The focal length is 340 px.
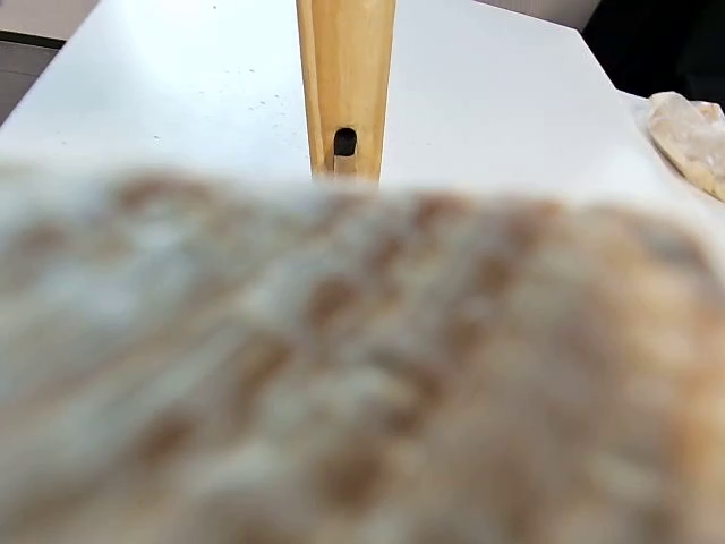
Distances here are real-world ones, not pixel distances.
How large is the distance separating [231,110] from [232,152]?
0.208ft

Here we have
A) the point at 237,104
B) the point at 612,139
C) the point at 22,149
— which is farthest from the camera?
the point at 612,139

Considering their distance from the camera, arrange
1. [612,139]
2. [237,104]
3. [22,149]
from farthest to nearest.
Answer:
[612,139]
[237,104]
[22,149]

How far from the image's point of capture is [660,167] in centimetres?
49.7

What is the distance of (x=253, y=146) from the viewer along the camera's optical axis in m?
0.34

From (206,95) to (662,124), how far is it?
0.64 meters

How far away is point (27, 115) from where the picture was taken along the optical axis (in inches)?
12.00

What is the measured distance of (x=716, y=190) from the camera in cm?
48.1

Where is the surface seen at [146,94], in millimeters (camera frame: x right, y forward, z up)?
(-210, 349, 200)

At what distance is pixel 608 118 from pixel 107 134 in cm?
67.2

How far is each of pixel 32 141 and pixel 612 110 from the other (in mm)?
756

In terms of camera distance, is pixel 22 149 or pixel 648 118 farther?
pixel 648 118

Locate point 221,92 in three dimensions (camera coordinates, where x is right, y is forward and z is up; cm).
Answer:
(-14.4, 37.4, 21.6)

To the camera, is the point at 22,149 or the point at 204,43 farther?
the point at 204,43

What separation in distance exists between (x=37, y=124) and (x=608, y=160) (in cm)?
65.8

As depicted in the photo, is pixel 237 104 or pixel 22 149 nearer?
pixel 22 149

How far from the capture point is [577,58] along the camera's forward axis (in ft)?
2.04

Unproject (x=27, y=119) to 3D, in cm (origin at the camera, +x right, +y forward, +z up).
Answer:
(-29.3, 30.2, 15.4)

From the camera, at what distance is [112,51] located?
1.213ft

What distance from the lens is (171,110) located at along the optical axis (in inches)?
13.61

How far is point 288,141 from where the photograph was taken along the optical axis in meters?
0.36

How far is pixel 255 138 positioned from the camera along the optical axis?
1.151 ft

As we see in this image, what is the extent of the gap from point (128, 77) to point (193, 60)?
0.07m
